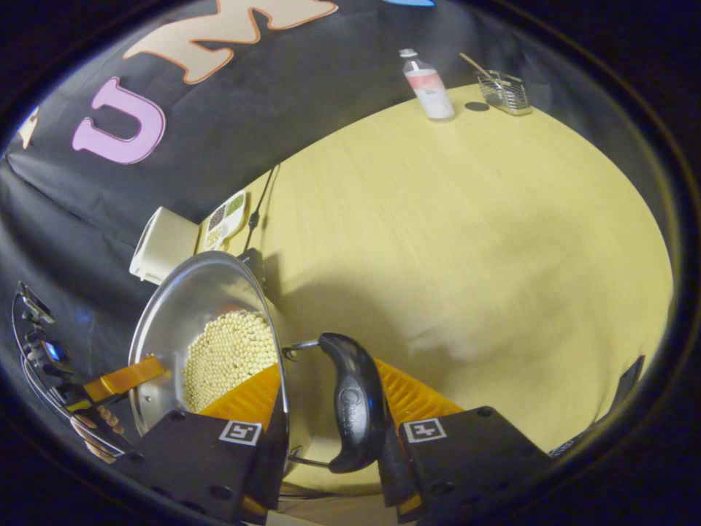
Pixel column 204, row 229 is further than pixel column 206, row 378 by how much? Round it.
about 0.39 metres
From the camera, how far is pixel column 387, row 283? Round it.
about 0.27 metres
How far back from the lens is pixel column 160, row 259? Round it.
about 0.45 metres
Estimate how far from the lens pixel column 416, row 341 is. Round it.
about 0.23 metres
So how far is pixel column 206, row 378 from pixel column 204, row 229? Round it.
about 0.54 metres
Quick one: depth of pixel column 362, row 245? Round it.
about 0.32 metres
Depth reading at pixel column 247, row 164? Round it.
about 0.52 metres
